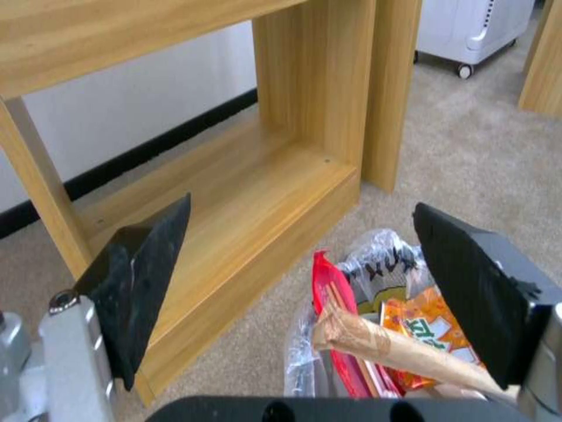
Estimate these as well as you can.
If I drew a straight line from the bag at (380, 266) to pixel (264, 143), how long would it be (millimeters)? A rough figure will do.
=> 608 mm
how far away is pixel (148, 402) from the camera in this shot
Use millimeters. A rough figure will do.
=> 486 mm
Give me the direct distance from pixel (417, 71) to pixel (232, 81). Use millimeters. A rough figure will do.
=> 978 mm
